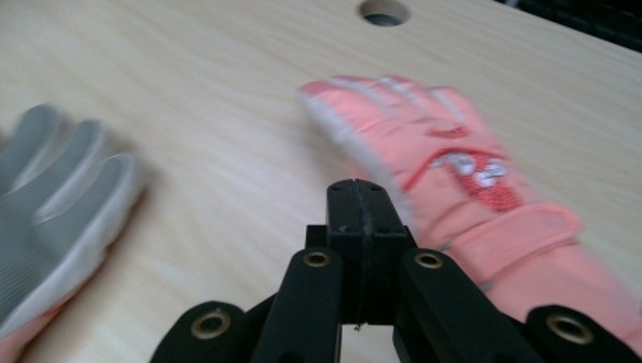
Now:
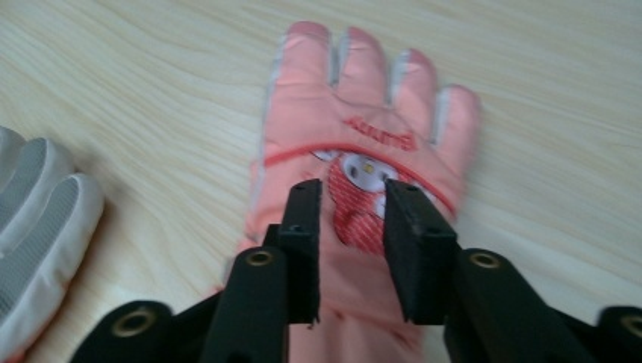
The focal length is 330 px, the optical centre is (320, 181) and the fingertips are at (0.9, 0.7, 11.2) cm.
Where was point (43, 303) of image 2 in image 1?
[86, 262]
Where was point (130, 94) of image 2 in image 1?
[168, 95]
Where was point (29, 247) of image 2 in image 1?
[78, 211]
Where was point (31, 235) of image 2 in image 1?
[79, 202]
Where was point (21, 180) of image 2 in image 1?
[72, 154]
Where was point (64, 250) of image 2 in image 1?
[111, 217]
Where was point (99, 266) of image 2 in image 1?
[134, 238]
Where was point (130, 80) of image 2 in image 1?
[168, 83]
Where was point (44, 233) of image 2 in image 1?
[93, 201]
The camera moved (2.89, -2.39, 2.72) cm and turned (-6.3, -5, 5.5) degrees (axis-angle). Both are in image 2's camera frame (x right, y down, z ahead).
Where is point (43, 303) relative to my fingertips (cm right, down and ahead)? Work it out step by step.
In image 1: (86, 262)
Lens distortion: small
Corrected for the turn = (86, 262) rotated by (6.3, 5, -5.5) degrees = (138, 240)
Parallax in x = 138 − 43 = 95 px
Pixels from centre = 138 − 320 = -182 px
Depth = (focal length × move right − pixels from centre × move ahead) / parallax = (330 × 2.89 − (-182) × 2.72) / 95 = (953.7 − (-495.04)) / 95 = 1448.74 / 95 = 15.2 cm
Right of the camera ≈ -12.9 cm
Down from the camera ≈ 5.7 cm
Offset = (right, down, depth) − fingertips = (-12.9, 5.7, 15.2) − (0.9, 0.7, 11.2) = (-13.8, 5.0, 4.0) cm
Would closing now pinch that exact spot? no
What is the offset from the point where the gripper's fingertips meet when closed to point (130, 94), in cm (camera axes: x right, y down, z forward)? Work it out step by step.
In image 1: (168, 95)
Lens distortion: small
Corrected for the turn = (168, 95) rotated by (6.3, 5, -5.5) degrees = (188, 73)
Parallax in x = 188 − 130 = 58 px
Pixels from centre = 188 − 320 = -132 px
Depth = (focal length × move right − pixels from centre × move ahead) / parallax = (330 × 2.89 − (-132) × 2.72) / 58 = (953.7 − (-359.04)) / 58 = 1312.74 / 58 = 22.6 cm
Right of the camera = (x − centre x) × depth / focal length = (130 − 320) × 22.6 / 330 = -13.0 cm
Down from the camera = (y − centre y) × depth / focal length = (94 − 181) × 22.6 / 330 = -6.0 cm
Offset = (right, down, depth) − fingertips = (-13.0, -6.0, 22.6) − (0.9, 0.7, 11.2) = (-13.9, -6.7, 11.4) cm
Would closing now pinch that exact spot? no
